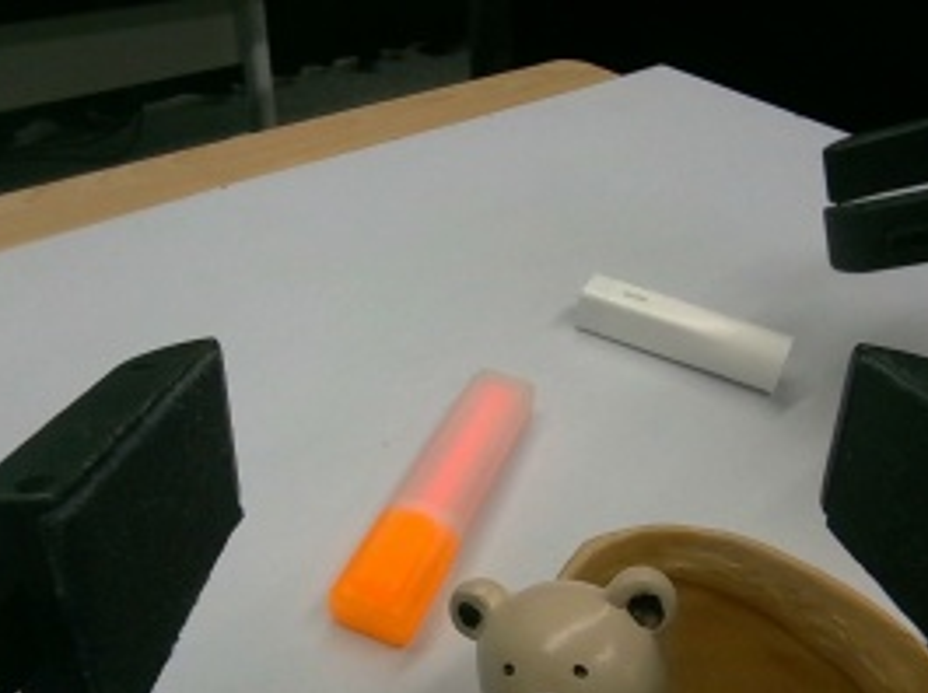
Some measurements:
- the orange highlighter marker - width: 2.4 centimeters
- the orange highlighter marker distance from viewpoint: 21.3 centimeters
